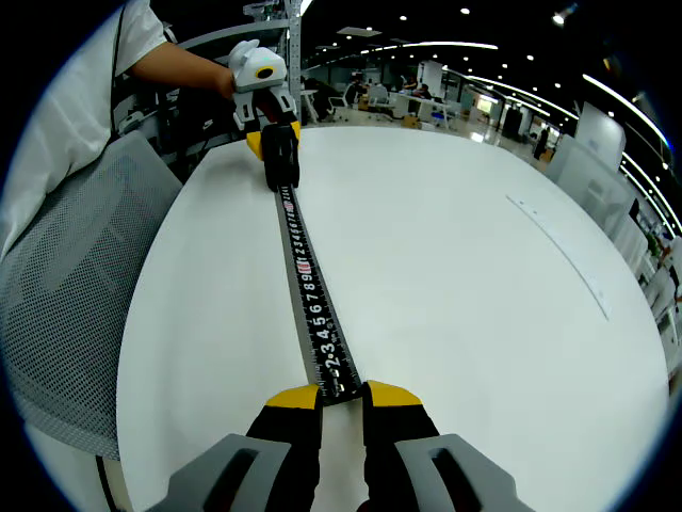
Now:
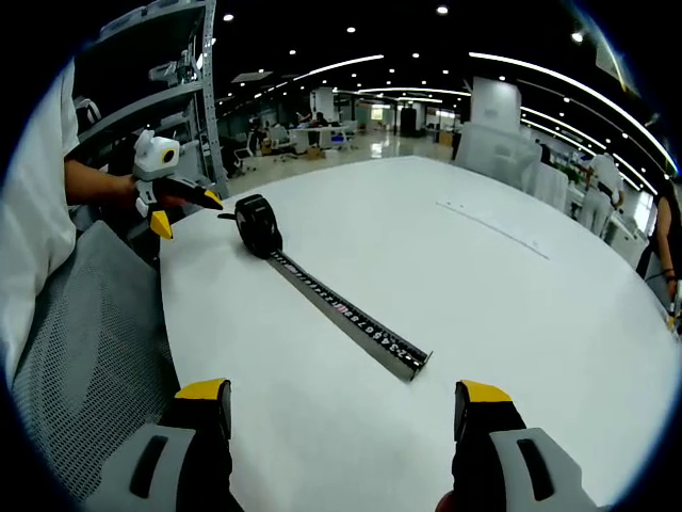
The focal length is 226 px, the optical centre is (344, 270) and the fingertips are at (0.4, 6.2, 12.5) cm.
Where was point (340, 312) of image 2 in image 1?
[298, 271]
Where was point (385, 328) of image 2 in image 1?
[335, 315]
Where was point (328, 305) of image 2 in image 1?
[292, 259]
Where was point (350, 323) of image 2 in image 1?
[300, 290]
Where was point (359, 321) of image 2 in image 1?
[311, 292]
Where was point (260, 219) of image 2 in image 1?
[278, 145]
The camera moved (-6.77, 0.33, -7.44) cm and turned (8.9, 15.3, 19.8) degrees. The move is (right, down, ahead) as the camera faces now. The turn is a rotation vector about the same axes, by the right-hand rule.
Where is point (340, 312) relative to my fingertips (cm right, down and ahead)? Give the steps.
Match in image 1: (298, 271)
Lens distortion: small
With the camera's turn undone = (298, 271) rotated by (-8.9, -15.3, -19.8) degrees = (239, 336)
Disparity in x = 239 - 340 = -101 px
Pixels from centre = 239 - 344 = -105 px
Depth = (focal length × move right - pixels from centre × move ahead) / disparity = (226 × (-6.77) - (-105) × (-7.44)) / (-101) = (-1530.02 - 781.2) / (-101) = -2311.22 / (-101) = 22.9 cm
Right of the camera = (x - centre x) × depth / focal length = (340 - 344) × 22.9 / 226 = -0.4 cm
Down from the camera = (y - centre y) × depth / focal length = (312 - 270) × 22.9 / 226 = 4.3 cm
Offset = (right, down, depth) - fingertips = (-0.4, 4.3, 22.9) - (0.4, 6.2, 12.5) = (-0.8, -1.9, 10.4) cm
Between the fingers? no
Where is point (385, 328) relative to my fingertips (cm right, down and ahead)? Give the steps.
Match in image 1: (335, 315)
Lens distortion: small
With the camera's turn undone = (335, 315) rotated by (-8.9, -15.3, -19.8) degrees = (296, 366)
Disparity in x = 296 - 385 = -89 px
Pixels from centre = 296 - 344 = -48 px
Depth = (focal length × move right - pixels from centre × move ahead) / disparity = (226 × (-6.77) - (-48) × (-7.44)) / (-89) = (-1530.02 - 357.12) / (-89) = -1887.14 / (-89) = 21.2 cm
Right of the camera ≈ 4.0 cm
Down from the camera ≈ 5.5 cm
Offset = (right, down, depth) - fingertips = (4.0, 5.5, 21.2) - (0.4, 6.2, 12.5) = (3.6, -0.7, 8.7) cm
Between the fingers? no
